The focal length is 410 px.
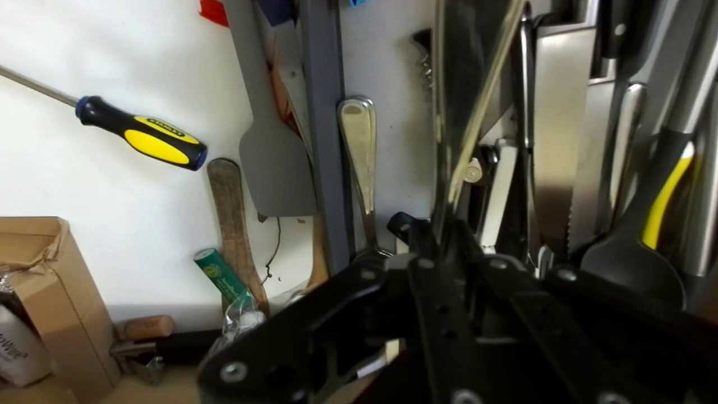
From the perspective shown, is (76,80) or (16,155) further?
(16,155)

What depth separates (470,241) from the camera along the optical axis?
14.5cm

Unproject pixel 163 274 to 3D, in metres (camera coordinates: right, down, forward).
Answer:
(-0.200, 0.071, 0.416)

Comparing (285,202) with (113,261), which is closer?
(285,202)

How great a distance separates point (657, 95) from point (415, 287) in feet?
1.002

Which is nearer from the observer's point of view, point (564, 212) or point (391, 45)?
point (391, 45)

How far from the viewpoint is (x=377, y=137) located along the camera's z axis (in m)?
0.330

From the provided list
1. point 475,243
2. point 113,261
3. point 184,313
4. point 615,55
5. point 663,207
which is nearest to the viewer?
point 475,243

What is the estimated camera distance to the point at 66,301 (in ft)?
1.242

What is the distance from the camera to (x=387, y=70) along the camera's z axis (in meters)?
0.301

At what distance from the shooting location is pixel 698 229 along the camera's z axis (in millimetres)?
333

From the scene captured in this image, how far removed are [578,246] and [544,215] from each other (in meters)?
0.050

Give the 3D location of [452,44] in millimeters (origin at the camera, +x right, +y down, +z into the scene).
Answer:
(27, -48, 123)

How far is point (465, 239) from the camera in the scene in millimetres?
147

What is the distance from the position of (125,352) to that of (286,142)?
1.005 feet

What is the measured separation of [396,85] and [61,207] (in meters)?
0.320

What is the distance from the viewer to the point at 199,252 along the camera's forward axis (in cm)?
40.1

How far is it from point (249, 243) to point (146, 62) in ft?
0.582

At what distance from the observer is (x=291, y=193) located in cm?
35.0

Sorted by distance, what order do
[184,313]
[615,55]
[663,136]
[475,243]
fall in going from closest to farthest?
1. [475,243]
2. [615,55]
3. [663,136]
4. [184,313]

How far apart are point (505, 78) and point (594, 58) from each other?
2.37 inches

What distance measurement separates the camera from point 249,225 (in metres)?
0.384

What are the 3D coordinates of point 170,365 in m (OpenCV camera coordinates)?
(-0.213, 0.180, 0.458)
